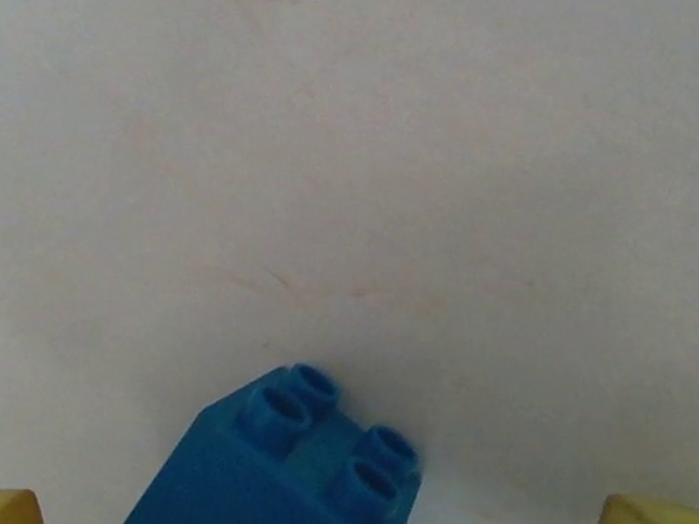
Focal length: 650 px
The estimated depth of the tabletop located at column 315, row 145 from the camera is 11.0 cm.
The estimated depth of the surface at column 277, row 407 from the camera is 9.1 cm.
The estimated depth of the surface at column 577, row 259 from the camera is 10.1 cm.
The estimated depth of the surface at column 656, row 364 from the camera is 9.9 cm.
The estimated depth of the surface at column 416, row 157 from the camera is 10.6 cm.
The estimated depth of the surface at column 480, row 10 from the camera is 10.3 cm.
